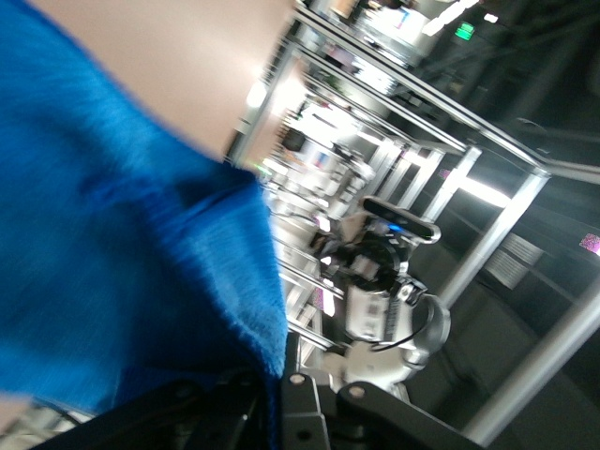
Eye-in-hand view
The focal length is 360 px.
**Find how much deeper the spot at pixel (200, 48) is than the spot at pixel (112, 45) in this image. Tell me briefly.**
By about 26.4 centimeters.

**What is the direct line distance between the spot at pixel (174, 80) and the spot at pixel (112, 45)? Tell me briefly.**
It's about 22.8 centimeters.

**What's the distance from my viewpoint to the spot at pixel (107, 68)? Tell me briefly.**
Estimated at 45.3 centimeters.

**Between the spot at pixel (94, 193) and the spot at pixel (174, 80), which is further from where the shot was taken? Tell me briefly.**
The spot at pixel (174, 80) is the farther one.

**Check whether the spot at pixel (119, 235) lies at a greater depth than the spot at pixel (172, 389). (Y/N)**
Y.

**Judging from the image, how far is the spot at pixel (172, 389) from the spot at pixel (94, 193)? Tell me briefly.**
7.5 centimeters or so.

